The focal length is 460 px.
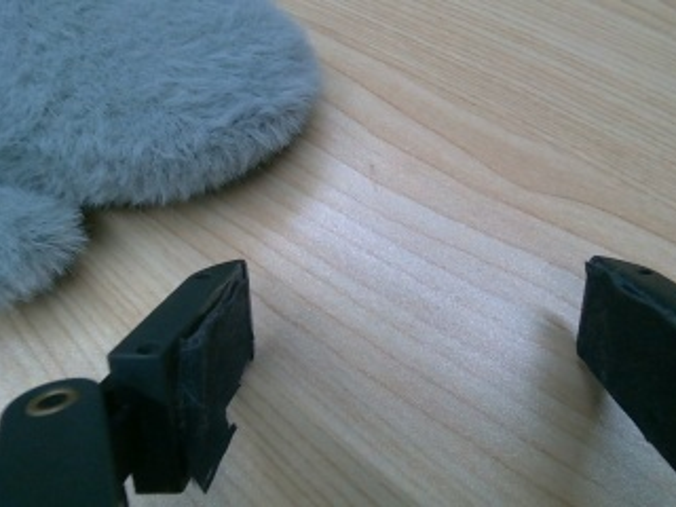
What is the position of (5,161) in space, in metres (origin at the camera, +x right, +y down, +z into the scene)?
(-0.075, -0.021, 0.109)

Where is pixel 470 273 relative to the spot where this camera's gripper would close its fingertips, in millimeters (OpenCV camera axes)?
(15, -1, 1)

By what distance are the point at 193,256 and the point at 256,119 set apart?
0.124 feet

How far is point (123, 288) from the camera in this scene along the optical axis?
0.117 m

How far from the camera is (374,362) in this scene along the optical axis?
103 millimetres

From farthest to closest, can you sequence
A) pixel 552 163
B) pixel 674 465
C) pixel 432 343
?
1. pixel 552 163
2. pixel 432 343
3. pixel 674 465

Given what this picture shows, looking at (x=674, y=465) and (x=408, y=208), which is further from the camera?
(x=408, y=208)

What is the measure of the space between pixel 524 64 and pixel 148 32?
113 millimetres

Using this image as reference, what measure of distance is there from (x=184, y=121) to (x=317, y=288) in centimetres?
5.0

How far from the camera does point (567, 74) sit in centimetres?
14.4

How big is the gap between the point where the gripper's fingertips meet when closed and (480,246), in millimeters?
21

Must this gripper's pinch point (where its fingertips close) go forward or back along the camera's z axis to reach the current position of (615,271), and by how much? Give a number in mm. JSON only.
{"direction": "back", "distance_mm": 35}

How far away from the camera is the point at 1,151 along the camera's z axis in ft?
0.355

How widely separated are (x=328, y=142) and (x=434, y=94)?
0.038 meters

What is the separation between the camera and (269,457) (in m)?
0.096

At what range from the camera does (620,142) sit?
129 mm

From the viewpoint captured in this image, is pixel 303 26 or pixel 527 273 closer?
pixel 527 273

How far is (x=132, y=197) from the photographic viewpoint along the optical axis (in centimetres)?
11.7

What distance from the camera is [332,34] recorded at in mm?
160

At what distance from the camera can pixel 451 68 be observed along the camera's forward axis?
0.148 metres

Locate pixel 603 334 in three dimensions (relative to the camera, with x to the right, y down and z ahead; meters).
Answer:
(0.048, 0.015, 0.079)

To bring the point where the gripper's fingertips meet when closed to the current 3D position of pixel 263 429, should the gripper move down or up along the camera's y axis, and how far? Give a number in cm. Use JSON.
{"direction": "down", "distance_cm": 3.1}

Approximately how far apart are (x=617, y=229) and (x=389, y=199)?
0.199 feet

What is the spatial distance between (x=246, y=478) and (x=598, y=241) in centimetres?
10.0

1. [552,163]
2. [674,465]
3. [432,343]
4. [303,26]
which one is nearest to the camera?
[674,465]

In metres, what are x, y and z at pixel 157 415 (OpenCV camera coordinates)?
(-0.024, 0.021, 0.063)

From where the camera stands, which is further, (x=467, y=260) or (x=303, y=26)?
(x=303, y=26)
